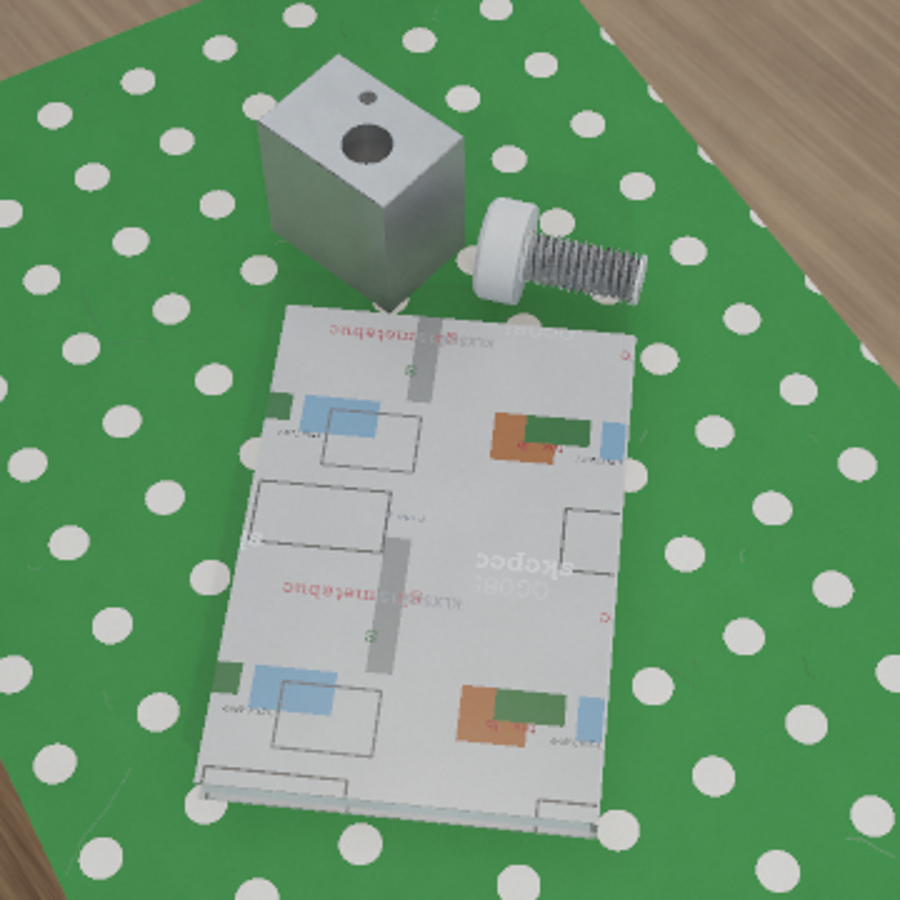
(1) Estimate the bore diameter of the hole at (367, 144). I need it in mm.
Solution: 19
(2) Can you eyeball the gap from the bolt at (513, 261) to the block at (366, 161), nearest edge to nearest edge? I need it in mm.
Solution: 11
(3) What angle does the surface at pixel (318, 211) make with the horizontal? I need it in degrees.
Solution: 90
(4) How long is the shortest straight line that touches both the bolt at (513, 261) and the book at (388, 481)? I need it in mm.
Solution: 10
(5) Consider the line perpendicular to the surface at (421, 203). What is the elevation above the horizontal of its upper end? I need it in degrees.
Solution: 0
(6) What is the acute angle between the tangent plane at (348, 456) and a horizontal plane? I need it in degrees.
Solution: 0
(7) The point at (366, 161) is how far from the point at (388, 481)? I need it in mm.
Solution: 123
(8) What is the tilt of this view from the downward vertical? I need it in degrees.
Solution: 32
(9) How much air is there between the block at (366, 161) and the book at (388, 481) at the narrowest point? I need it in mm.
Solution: 10
